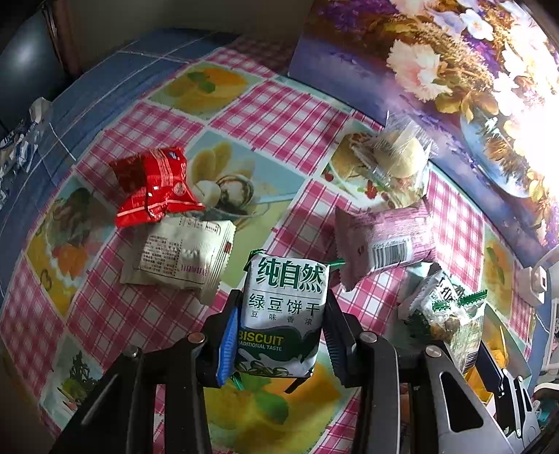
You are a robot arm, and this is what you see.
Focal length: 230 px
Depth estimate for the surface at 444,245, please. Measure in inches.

The depth is 7.9 inches.

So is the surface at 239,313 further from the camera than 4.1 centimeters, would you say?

Yes.

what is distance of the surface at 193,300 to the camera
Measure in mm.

It's about 152 millimeters away.

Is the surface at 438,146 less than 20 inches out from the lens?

Yes.

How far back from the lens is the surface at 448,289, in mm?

155 millimeters or so.

